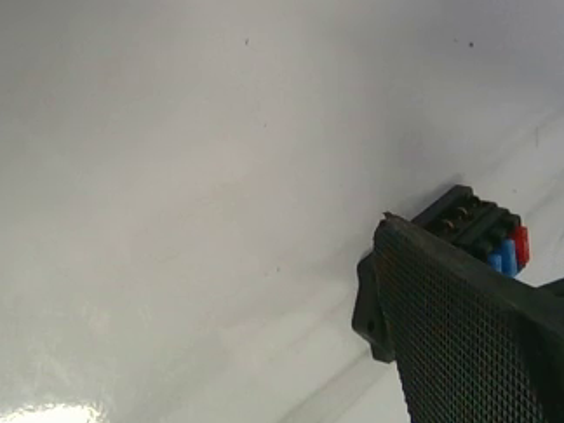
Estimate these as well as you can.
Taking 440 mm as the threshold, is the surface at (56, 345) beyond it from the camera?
no

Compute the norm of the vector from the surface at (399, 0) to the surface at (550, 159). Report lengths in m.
about 0.197 m

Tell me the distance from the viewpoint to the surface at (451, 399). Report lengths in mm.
about 115 mm

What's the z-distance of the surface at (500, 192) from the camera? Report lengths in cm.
about 41.7 cm

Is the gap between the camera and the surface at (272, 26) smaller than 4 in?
no

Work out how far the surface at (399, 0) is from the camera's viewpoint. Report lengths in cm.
about 31.9 cm

